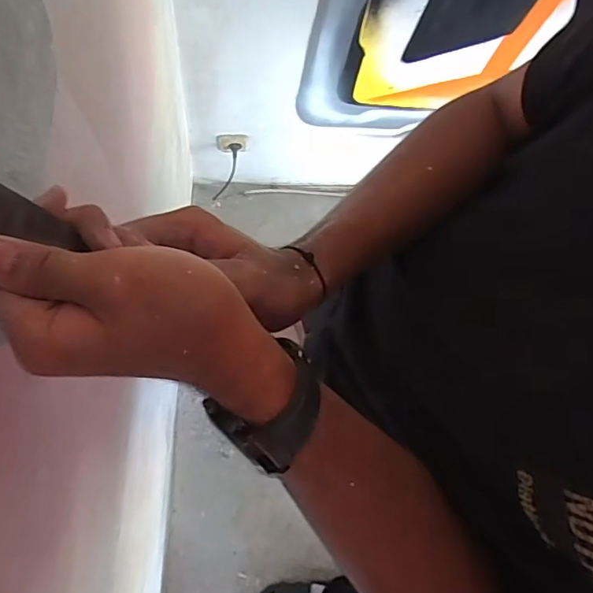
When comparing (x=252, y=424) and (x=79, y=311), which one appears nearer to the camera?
(x=79, y=311)

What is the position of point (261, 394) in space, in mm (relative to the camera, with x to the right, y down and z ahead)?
(-17, 43, 238)

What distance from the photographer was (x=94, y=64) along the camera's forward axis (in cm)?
76.3

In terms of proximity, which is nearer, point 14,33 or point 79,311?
point 79,311

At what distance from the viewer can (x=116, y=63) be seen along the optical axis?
78.3 centimetres

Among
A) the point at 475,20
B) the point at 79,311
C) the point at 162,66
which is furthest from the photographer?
the point at 475,20

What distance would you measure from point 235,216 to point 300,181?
23.8 cm

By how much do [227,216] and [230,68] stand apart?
59.6 cm

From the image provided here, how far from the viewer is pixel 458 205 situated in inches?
13.73

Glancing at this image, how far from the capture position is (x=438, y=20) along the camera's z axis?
3.063 feet

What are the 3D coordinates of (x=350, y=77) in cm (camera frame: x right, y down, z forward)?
(11.5, -48.7, 107.7)

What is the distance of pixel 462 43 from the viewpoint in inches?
39.44

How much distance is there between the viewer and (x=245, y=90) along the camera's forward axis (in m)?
1.111

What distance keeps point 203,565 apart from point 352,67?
1277 mm

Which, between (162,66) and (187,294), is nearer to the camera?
(187,294)

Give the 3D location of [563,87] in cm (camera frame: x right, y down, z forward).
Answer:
(16.6, -13.4, 32.1)

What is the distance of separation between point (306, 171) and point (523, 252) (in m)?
1.303

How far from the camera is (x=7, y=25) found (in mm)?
222

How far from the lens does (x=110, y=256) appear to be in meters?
0.201

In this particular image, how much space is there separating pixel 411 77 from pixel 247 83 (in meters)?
0.364

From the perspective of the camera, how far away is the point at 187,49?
0.942 meters

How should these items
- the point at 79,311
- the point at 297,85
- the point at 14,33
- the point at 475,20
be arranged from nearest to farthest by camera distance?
the point at 79,311 → the point at 14,33 → the point at 475,20 → the point at 297,85

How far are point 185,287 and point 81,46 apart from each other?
713 mm
